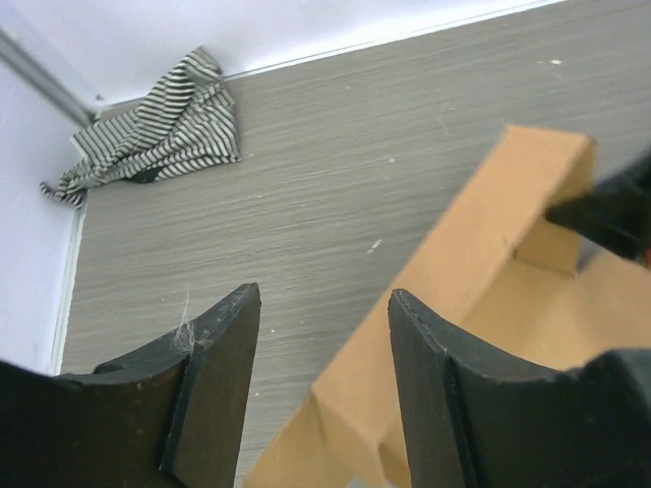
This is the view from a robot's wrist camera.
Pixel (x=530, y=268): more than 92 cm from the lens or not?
no
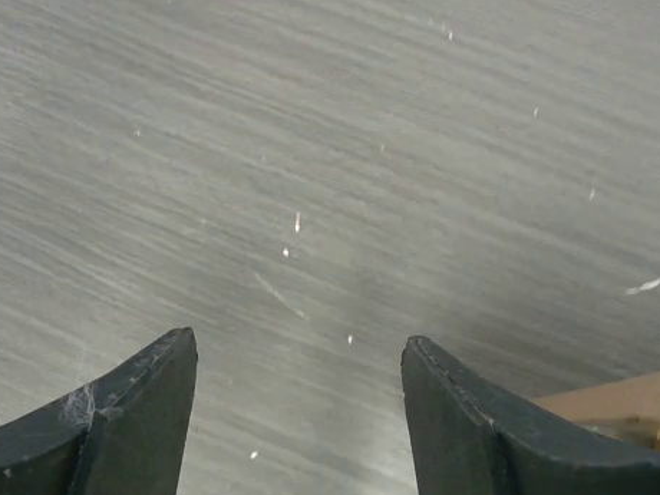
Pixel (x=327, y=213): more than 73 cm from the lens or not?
no
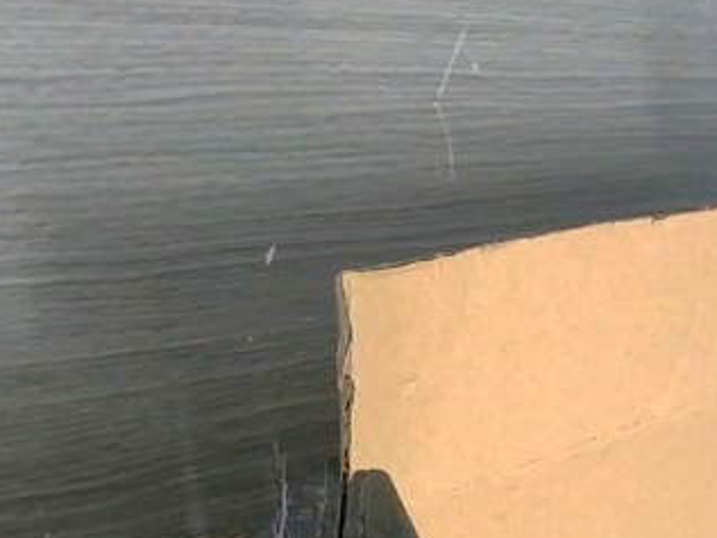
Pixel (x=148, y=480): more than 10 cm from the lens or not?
yes
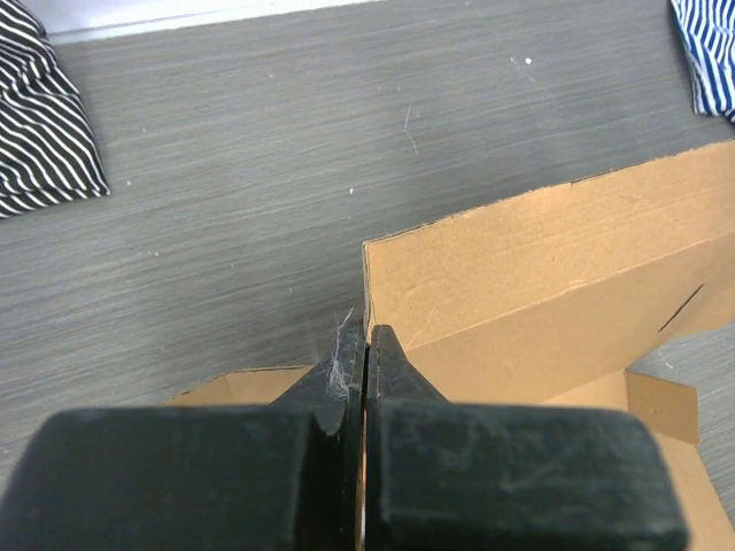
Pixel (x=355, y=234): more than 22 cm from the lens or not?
yes
